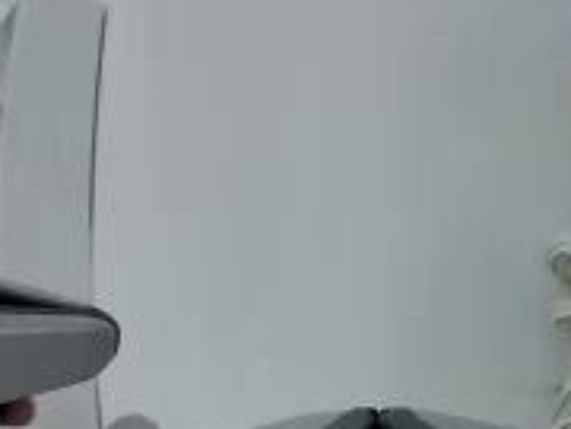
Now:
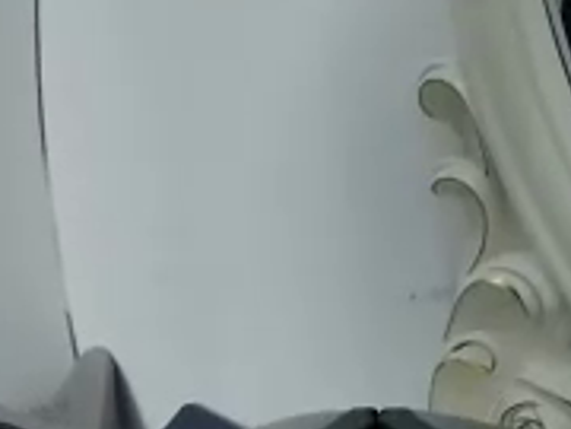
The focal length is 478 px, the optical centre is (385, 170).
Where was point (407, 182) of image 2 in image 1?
[511, 306]
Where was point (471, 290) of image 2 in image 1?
out of view
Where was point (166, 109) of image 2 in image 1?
[275, 217]
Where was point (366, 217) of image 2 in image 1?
[483, 332]
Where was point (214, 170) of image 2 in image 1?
[328, 278]
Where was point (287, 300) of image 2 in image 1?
[395, 390]
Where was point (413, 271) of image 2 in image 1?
[520, 373]
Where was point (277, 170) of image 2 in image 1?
[400, 287]
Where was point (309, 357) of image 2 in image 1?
out of view
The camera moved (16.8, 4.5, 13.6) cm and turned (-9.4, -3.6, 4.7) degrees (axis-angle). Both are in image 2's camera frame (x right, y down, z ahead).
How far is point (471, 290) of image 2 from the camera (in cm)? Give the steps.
In image 1: out of view, so can't triangulate
Depth ≈ 29.6 cm
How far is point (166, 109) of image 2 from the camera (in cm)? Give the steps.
In image 1: (275, 217)
Lens distortion: too large to triangulate
Depth ≈ 60.0 cm
